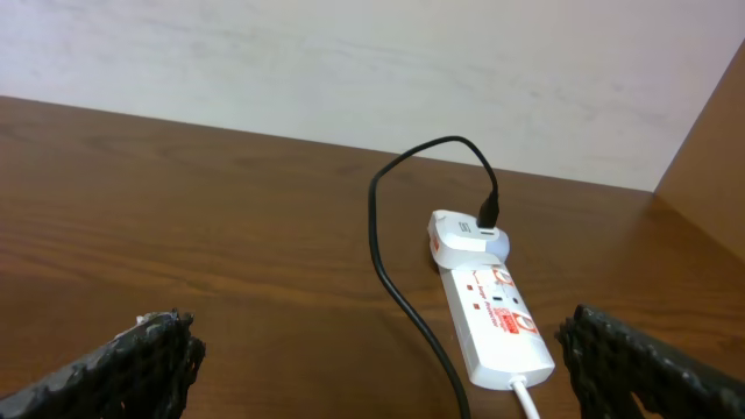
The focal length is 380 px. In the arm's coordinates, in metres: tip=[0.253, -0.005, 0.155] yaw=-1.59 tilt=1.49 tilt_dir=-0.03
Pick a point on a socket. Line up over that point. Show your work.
Socket: at (495, 309)
Spot straight below the gripper: below the picture
Error right in the picture: about 0.123 m
Error up in the picture: about 0.166 m
Picture right, in the arm's axes = (cos(yaw), sin(yaw)) = (cos(-1.59), sin(-1.59)) = (-0.019, -1.000)
Picture up, in the arm's axes = (-sin(yaw), cos(yaw)) = (1.000, -0.019)
Move = error right * picture right + error up * picture up = 0.123 * (-0.019, -1.000) + 0.166 * (1.000, -0.019) = (0.164, -0.126) m
New position = tip + move = (0.253, -0.005) + (0.164, -0.126) = (0.417, -0.131) m
Distance to move = sqrt(0.164^2 + (-0.126)^2) = 0.207 m
Already lined up (within 0.02 m)? 0.207 >= 0.02, so no
